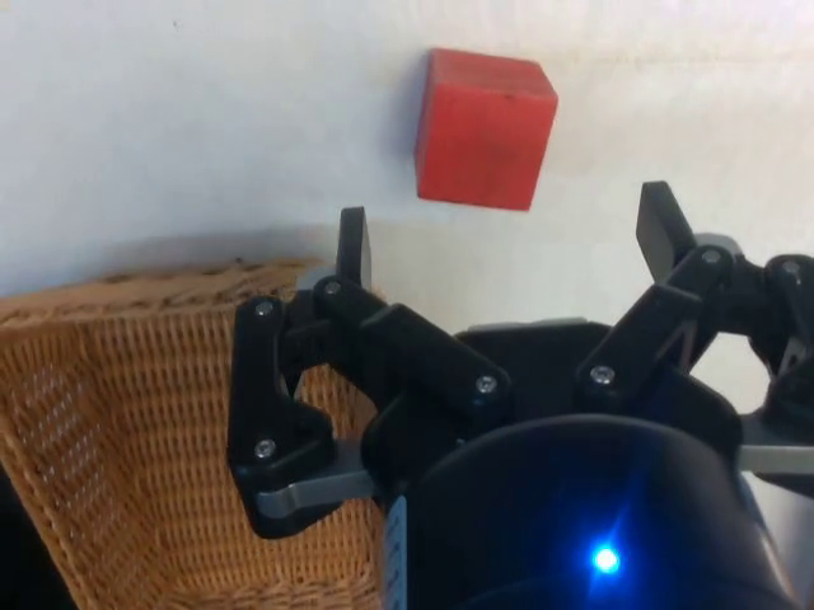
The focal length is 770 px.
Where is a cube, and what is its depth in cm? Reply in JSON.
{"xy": [485, 127], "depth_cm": 30.7}
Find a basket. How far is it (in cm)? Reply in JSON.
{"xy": [127, 421], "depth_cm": 44.1}
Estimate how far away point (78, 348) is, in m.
0.41
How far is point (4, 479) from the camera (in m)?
0.44
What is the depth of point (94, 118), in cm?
35.0
